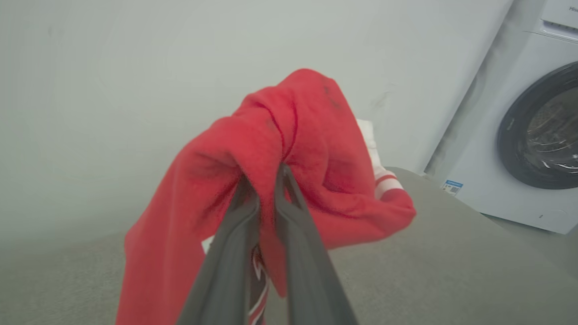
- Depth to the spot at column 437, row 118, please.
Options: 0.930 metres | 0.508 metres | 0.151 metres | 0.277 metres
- 0.930 metres
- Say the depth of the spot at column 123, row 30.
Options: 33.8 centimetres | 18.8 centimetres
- 33.8 centimetres
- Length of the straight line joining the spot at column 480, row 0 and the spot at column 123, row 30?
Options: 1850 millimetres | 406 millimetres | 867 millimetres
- 867 millimetres
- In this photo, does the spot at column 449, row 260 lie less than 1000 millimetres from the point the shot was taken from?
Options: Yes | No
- Yes
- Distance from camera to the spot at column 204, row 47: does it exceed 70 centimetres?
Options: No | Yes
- No
